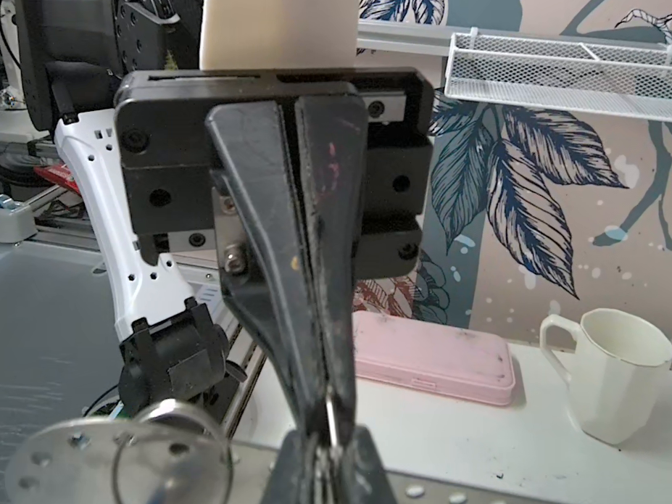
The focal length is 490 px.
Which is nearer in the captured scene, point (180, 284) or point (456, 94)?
point (180, 284)

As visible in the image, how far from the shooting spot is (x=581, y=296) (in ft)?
2.347

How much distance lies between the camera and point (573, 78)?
21.64 inches

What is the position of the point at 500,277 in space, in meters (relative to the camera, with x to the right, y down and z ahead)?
(0.237, 0.029, 0.725)

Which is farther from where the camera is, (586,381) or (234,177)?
(586,381)

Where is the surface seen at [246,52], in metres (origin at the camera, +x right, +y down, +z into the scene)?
(-0.029, -0.059, 0.147)

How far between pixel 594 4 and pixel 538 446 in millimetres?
468

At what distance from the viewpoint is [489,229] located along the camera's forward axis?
69.6cm

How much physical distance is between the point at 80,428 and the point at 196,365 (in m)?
0.346

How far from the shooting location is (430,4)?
57.5cm

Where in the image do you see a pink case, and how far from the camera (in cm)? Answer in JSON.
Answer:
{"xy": [431, 366], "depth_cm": 60.0}

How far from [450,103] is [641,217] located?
286 mm

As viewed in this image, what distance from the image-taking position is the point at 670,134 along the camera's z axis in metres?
0.599

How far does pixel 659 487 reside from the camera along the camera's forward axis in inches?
20.61

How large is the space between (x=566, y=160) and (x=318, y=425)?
0.633 m

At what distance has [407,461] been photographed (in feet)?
1.736

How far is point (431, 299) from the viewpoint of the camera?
76.2cm

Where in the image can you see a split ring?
(172, 468)

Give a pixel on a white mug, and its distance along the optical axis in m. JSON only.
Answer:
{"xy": [612, 377], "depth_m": 0.514}

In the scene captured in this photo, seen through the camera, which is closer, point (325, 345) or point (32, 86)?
point (325, 345)
